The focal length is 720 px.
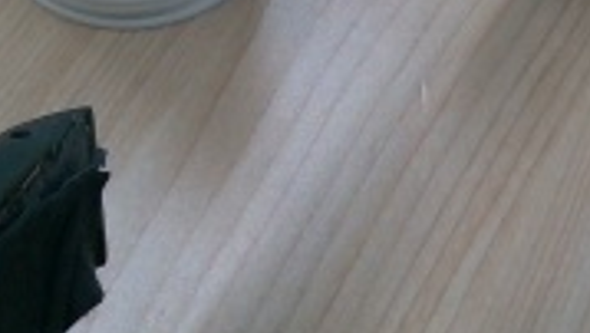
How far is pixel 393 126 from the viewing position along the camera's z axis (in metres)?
0.168

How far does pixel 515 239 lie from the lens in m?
0.159

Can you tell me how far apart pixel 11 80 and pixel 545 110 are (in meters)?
0.128

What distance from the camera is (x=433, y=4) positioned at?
0.595ft

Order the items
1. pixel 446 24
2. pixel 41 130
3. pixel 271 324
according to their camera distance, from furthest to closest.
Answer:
pixel 446 24 > pixel 271 324 > pixel 41 130

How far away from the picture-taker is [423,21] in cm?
17.9

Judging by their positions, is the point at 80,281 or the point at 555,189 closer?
the point at 80,281

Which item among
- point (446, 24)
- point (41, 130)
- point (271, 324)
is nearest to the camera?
point (41, 130)

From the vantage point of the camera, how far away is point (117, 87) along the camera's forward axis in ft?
0.558

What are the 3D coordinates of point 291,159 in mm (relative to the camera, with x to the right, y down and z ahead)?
(-1, -2, 165)

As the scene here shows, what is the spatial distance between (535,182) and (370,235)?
0.041 metres

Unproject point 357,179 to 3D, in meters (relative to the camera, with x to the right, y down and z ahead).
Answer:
(0.014, 0.003, 0.163)

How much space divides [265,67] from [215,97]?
0.014 m

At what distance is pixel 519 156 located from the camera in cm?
16.7

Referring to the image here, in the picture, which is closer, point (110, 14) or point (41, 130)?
point (41, 130)

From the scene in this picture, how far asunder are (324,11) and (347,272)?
0.218ft

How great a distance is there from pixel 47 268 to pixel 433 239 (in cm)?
9.6

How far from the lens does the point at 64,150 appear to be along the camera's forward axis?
9.0 centimetres

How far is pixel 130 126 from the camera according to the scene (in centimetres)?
16.6

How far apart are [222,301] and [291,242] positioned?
1.9 cm

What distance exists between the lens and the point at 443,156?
0.166m

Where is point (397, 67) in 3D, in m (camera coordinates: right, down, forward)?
(0.025, -0.024, 0.174)
